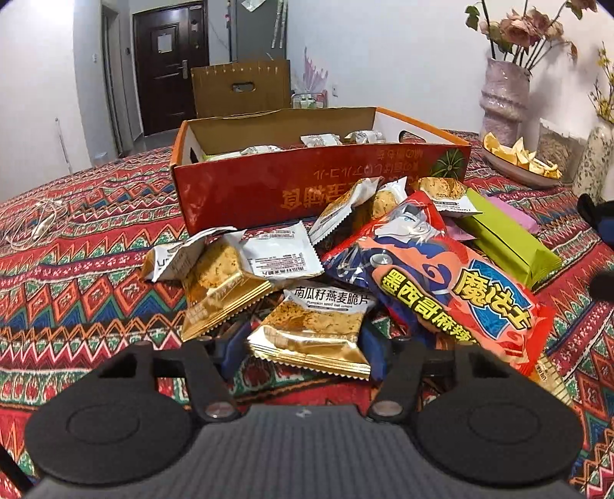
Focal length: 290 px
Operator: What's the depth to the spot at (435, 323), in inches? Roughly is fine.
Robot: 5 inches
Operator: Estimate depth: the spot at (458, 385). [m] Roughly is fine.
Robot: 0.06 metres
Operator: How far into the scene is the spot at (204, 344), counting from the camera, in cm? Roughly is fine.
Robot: 10 centimetres
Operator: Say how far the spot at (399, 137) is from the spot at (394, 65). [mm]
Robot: 987 millimetres
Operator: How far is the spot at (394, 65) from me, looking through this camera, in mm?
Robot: 1067 millimetres
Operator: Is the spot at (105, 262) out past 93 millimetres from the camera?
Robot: Yes
